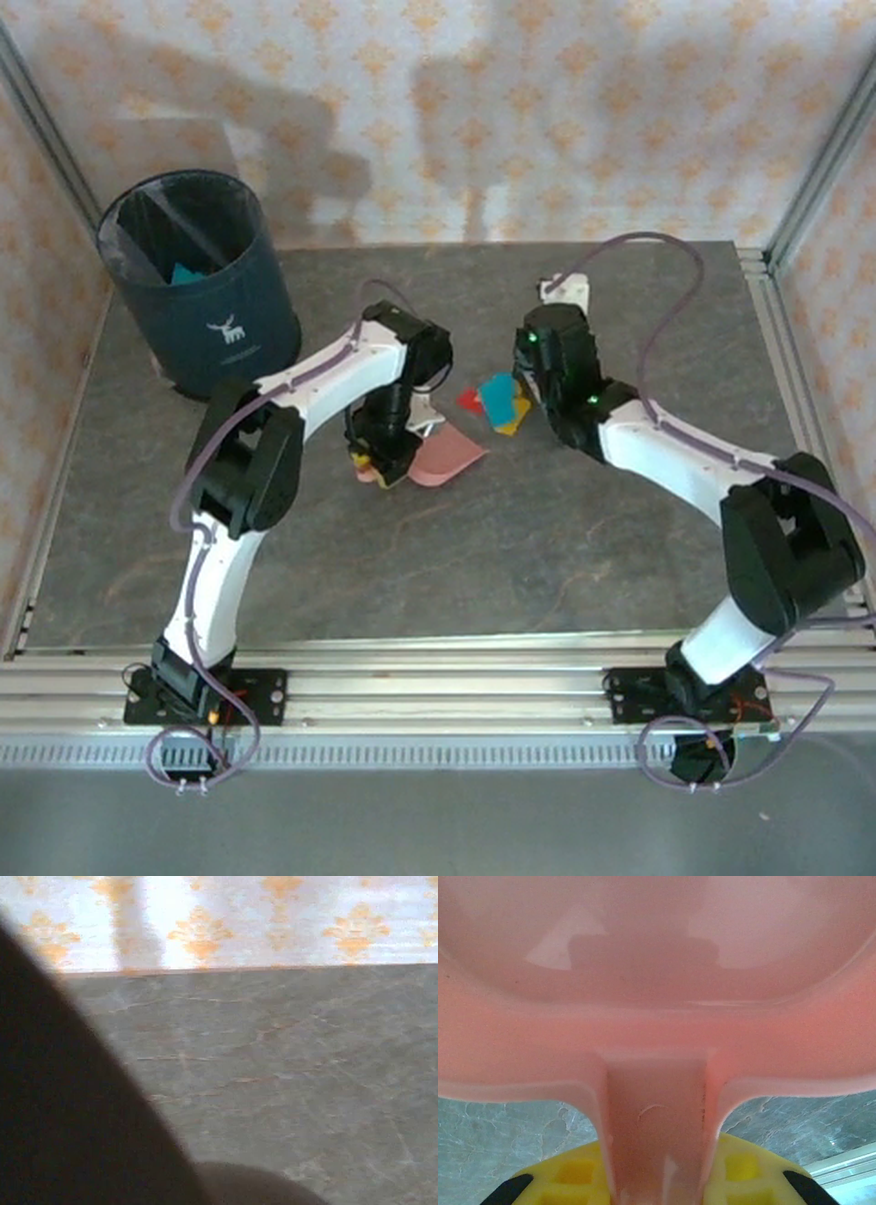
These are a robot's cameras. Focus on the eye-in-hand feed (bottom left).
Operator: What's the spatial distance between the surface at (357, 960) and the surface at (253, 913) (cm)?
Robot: 11.5
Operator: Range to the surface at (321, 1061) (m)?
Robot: 0.370
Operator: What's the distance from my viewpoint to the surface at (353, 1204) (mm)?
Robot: 288
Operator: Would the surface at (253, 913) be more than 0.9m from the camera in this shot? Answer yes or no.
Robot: No
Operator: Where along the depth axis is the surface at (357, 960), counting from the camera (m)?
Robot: 0.452
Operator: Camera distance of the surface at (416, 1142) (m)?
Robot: 0.317
